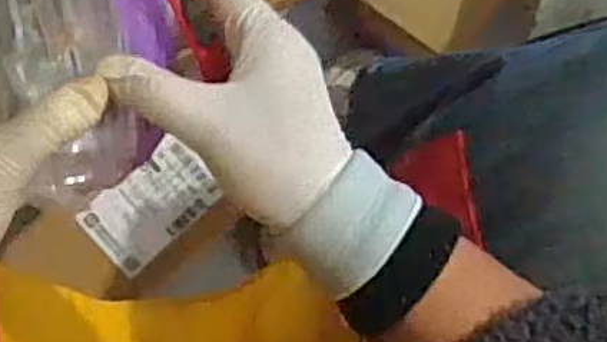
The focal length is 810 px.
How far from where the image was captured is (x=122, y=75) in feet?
1.127

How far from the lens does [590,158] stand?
41.2 cm

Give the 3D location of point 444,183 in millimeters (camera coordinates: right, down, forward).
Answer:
(74, 6, 459)

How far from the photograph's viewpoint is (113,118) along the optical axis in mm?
362

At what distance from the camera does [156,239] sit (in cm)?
72.3

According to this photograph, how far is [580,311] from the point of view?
1.090 feet

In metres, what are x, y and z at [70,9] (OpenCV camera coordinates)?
(-0.101, -0.070, 0.335)

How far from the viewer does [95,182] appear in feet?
1.205

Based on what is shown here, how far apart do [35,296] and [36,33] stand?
12.42 inches

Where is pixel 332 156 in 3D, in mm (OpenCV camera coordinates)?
(11, -7, 356)

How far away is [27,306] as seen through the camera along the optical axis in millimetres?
587

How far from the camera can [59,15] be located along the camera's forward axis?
335mm

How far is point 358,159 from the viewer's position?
1.191ft

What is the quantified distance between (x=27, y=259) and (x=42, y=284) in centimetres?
8.2
